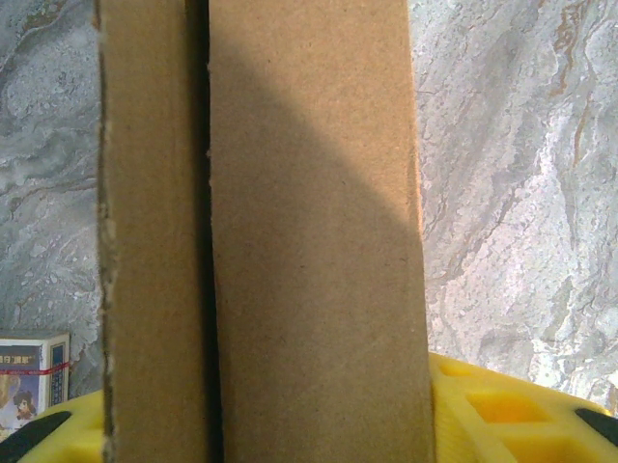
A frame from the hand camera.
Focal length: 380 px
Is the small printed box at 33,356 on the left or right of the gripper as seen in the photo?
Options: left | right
left
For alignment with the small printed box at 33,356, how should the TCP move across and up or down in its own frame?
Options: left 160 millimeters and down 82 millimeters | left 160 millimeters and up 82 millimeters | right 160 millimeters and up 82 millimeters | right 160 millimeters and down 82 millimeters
left 160 millimeters and down 82 millimeters
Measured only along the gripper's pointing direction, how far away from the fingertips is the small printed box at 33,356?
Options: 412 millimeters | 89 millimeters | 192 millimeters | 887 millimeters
89 millimeters
